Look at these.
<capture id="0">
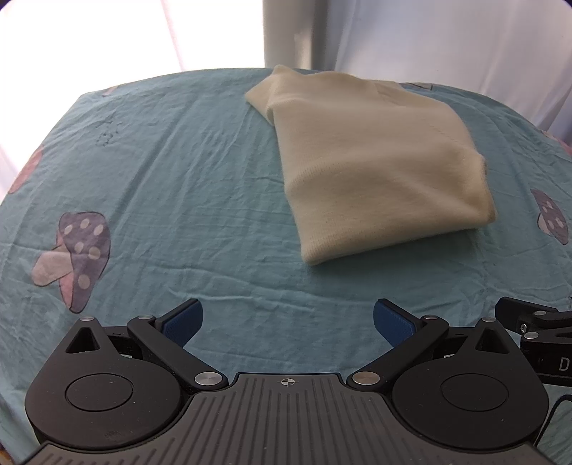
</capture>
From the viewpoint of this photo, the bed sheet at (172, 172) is 28 centimetres away.
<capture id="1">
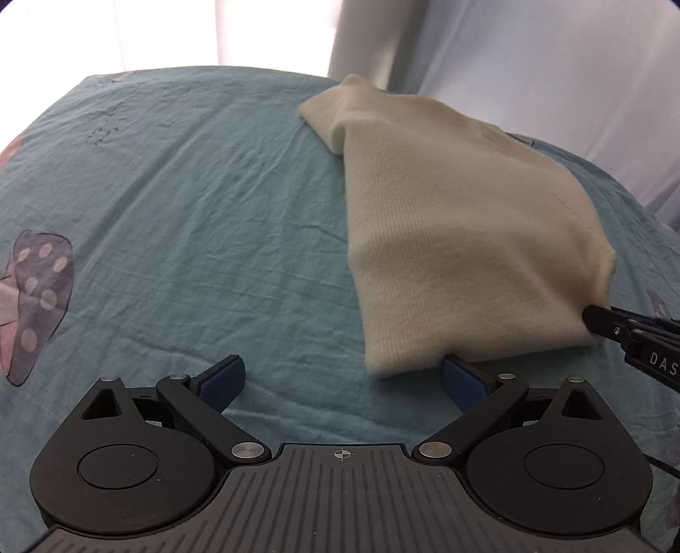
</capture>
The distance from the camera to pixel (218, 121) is 27 centimetres.
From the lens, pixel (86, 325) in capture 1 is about 15 centimetres away.
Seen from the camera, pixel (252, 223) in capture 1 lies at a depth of 20 centimetres.
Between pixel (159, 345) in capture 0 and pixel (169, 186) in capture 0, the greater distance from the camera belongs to pixel (169, 186) in capture 0.
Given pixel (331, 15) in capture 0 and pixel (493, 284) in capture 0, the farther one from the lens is pixel (331, 15) in capture 0.
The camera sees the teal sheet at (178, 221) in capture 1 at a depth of 20 centimetres.
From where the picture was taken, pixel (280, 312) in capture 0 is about 20 centimetres away.
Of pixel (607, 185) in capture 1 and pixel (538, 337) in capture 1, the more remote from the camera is pixel (607, 185) in capture 1.
